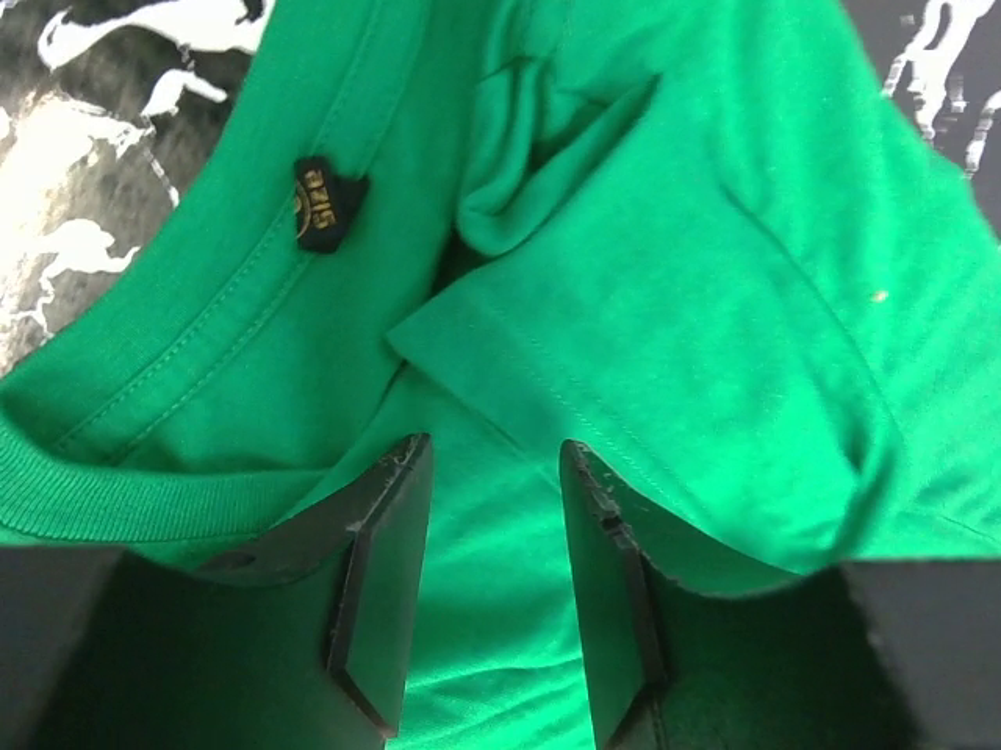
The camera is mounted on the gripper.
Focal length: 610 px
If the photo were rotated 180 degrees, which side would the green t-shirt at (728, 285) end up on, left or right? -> Left.
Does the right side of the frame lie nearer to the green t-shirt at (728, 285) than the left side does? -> Yes.
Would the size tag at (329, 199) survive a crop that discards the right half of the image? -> Yes.
